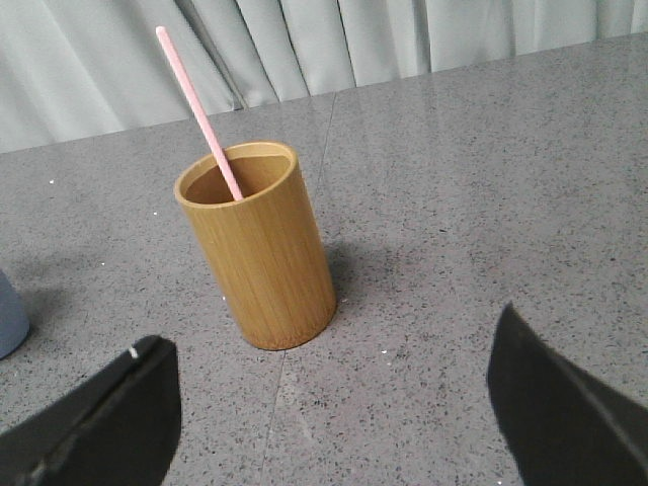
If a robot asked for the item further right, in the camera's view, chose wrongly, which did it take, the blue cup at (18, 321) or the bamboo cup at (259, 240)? The blue cup
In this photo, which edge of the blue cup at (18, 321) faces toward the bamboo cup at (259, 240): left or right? Right
